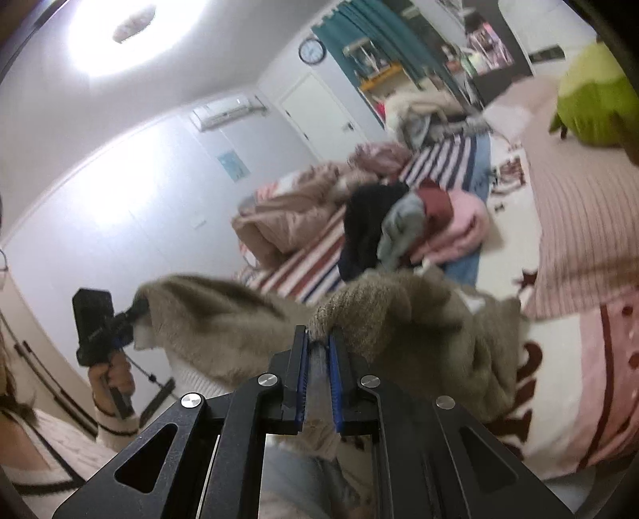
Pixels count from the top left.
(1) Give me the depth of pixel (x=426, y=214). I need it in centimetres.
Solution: About 40.1cm.
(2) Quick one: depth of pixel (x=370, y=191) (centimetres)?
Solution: I'd say 45.5cm.
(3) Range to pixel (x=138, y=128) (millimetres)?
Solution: It's 2001mm away.
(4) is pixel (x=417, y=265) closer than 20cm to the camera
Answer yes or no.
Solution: No
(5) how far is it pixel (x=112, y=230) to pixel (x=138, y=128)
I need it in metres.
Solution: About 1.313m.
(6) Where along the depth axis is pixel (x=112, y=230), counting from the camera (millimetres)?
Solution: Estimated at 1836mm.
